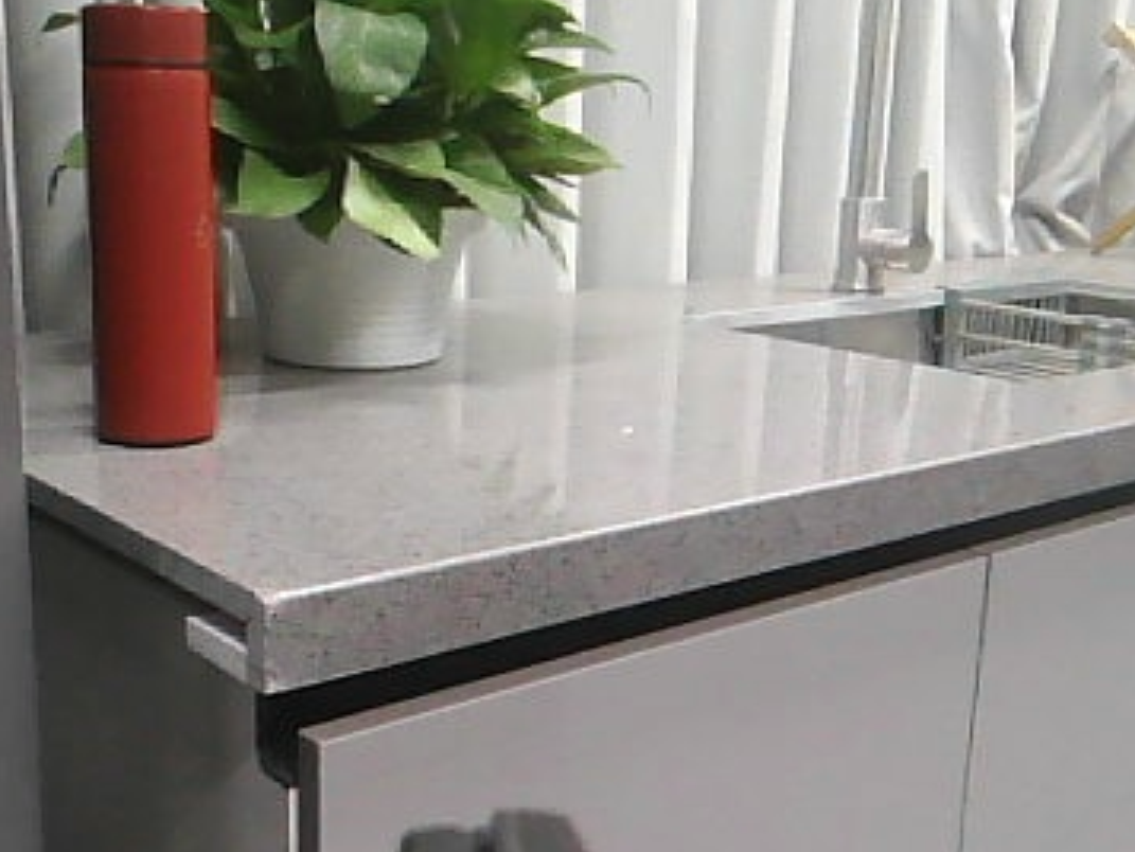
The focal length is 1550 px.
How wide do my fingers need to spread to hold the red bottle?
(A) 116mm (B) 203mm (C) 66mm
C
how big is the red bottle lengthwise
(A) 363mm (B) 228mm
B
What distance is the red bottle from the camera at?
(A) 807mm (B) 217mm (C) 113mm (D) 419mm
A
